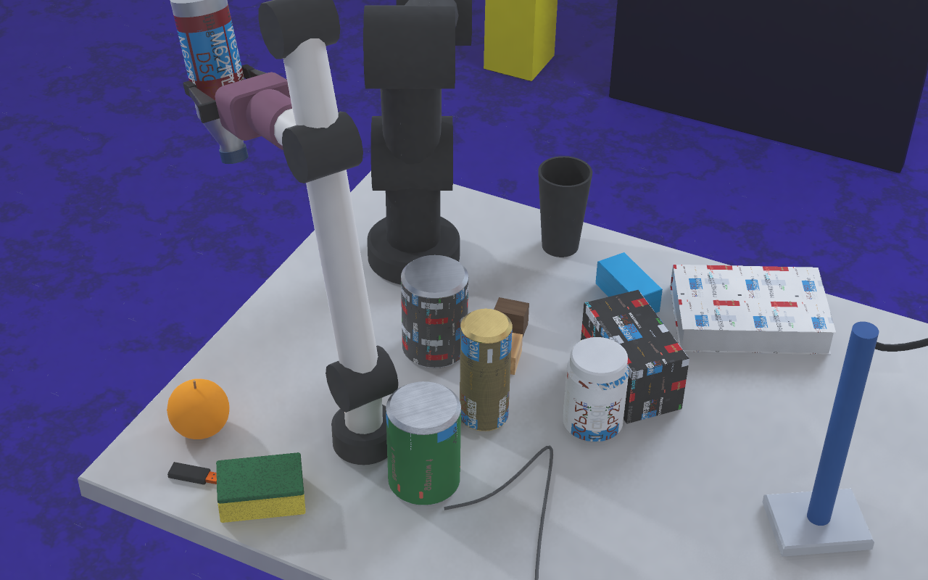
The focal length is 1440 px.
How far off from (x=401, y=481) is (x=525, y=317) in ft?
0.980

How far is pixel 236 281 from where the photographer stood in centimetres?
290.1

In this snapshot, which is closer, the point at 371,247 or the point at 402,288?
the point at 402,288

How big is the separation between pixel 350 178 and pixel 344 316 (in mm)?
1800

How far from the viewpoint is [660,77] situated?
335.8 cm

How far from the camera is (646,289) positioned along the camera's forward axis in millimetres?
1674

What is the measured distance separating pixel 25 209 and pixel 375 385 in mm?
1865

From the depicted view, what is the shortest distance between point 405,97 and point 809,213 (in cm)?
177.8

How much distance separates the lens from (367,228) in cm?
181.8

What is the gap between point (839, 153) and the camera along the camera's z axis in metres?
3.262

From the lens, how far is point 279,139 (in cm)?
135.0

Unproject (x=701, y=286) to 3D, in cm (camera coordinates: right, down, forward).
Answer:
(27.8, -0.4, 168.2)

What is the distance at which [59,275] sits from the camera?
9.549 feet

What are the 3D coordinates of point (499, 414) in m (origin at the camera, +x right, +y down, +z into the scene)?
(0.038, 0.132, 1.528)

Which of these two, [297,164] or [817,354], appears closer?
[297,164]

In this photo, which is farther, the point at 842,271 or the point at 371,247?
the point at 842,271

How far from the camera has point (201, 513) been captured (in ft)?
4.748

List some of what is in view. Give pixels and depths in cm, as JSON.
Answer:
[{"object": "block", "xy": [515, 313], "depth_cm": 164.4}, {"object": "can", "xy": [485, 369], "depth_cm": 147.9}]
